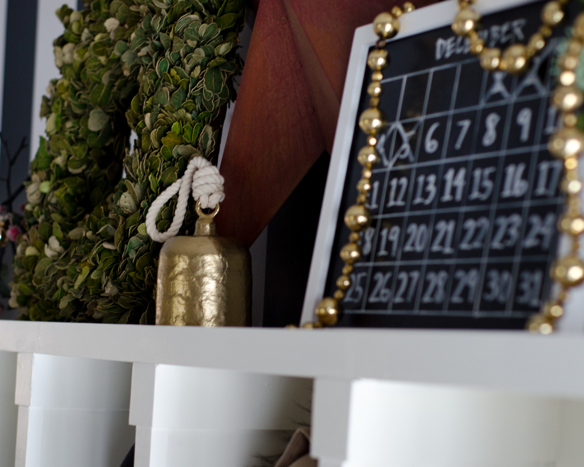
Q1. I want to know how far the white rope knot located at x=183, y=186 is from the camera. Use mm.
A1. 897 mm

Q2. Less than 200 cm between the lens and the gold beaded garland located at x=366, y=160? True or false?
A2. true

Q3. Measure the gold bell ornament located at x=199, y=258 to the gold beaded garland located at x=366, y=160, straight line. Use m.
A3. 0.193 m

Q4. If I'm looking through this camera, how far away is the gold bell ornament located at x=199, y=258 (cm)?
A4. 83.4 cm

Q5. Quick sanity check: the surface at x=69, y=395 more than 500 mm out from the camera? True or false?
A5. true

